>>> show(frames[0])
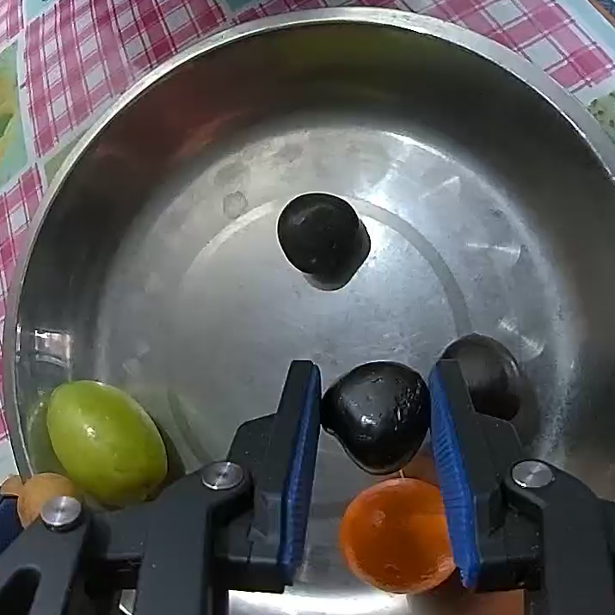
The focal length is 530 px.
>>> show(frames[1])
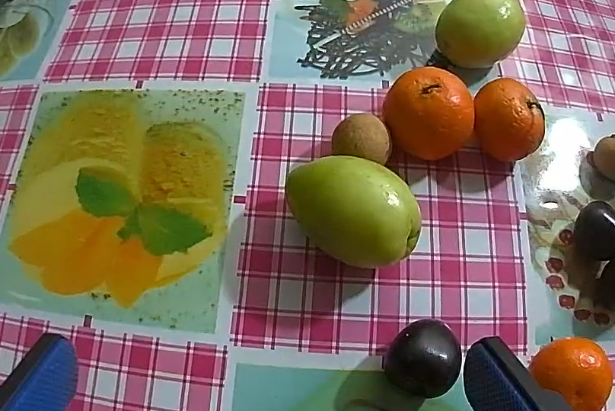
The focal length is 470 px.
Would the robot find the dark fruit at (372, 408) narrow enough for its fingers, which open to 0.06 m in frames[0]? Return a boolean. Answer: True
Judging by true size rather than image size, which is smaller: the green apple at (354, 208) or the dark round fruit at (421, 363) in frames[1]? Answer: dark round fruit
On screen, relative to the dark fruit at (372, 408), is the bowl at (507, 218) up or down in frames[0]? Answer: up
